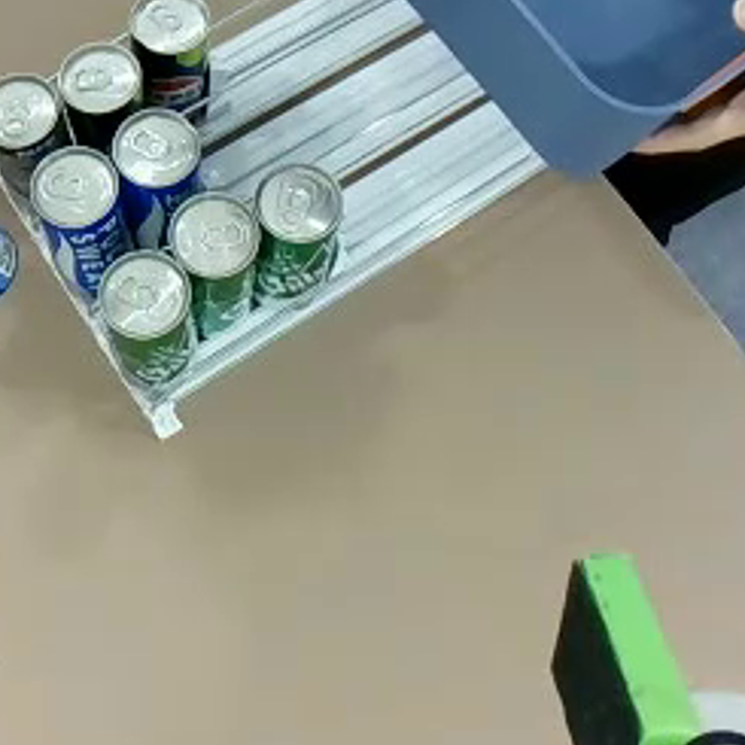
[request] Quick check: width of the green can at pixel column 144, row 290?
[reply] 1.9 inches
[request] Along the viewing direction, how far away is the green can at pixel column 144, row 290?
[reply] 23.9 inches
